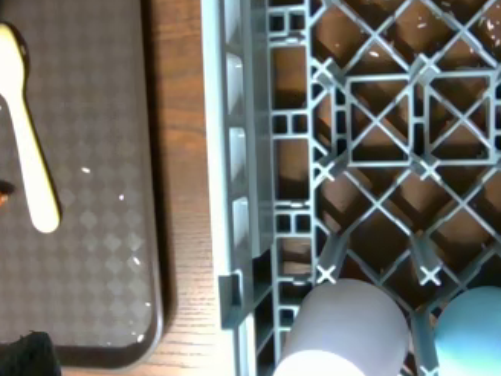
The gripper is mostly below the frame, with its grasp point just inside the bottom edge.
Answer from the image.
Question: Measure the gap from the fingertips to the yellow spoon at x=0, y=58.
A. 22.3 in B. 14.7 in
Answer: B. 14.7 in

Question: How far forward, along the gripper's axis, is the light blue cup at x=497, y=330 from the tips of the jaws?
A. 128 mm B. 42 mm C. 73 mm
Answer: A. 128 mm

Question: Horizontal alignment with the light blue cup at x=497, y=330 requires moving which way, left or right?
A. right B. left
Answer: A. right

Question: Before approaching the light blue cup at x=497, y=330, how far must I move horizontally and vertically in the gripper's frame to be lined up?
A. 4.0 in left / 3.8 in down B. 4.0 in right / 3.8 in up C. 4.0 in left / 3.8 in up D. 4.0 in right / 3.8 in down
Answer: D. 4.0 in right / 3.8 in down

